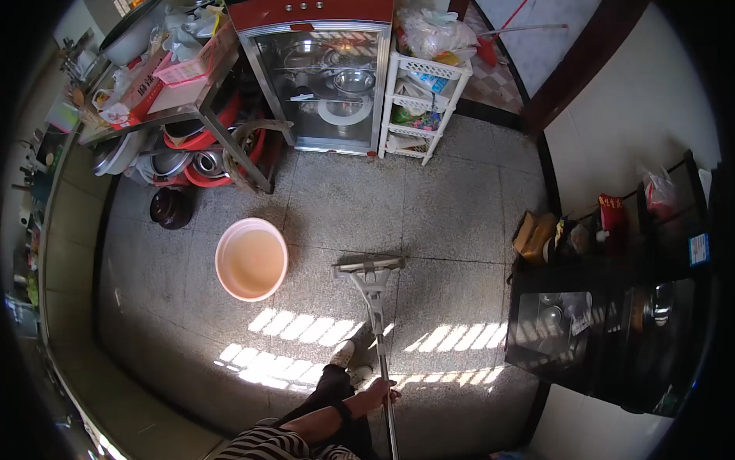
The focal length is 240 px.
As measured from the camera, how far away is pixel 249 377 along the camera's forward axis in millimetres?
1002

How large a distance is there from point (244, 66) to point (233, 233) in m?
0.743

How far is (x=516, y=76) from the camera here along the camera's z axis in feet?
4.926

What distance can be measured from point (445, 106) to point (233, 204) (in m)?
1.198

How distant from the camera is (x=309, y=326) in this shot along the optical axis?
108.7 centimetres

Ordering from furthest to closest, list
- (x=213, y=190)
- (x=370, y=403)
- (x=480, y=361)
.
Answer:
(x=213, y=190) > (x=480, y=361) > (x=370, y=403)

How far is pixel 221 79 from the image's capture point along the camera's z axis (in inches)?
20.56

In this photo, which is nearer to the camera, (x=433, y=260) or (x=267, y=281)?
(x=267, y=281)

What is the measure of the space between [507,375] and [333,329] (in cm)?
107.9

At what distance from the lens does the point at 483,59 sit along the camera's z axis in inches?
62.20

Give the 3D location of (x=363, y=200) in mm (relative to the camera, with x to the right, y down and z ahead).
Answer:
(-20, -151, 1236)

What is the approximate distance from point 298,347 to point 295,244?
53.1 centimetres

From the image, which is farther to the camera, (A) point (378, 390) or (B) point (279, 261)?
(B) point (279, 261)

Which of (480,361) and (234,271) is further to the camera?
(480,361)

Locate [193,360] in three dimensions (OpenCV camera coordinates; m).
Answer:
(-1.052, 0.802, 1.006)

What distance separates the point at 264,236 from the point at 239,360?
2.399ft

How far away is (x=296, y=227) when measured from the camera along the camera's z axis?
1.202 m

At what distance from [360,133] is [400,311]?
101.5cm

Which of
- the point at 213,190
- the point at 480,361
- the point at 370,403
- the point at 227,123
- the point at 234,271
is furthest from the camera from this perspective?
the point at 213,190

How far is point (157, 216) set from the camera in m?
0.944

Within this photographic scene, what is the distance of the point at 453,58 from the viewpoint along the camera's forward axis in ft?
1.909

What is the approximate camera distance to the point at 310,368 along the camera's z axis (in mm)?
1040

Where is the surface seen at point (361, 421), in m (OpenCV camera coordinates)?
(-0.014, 0.575, 0.550)
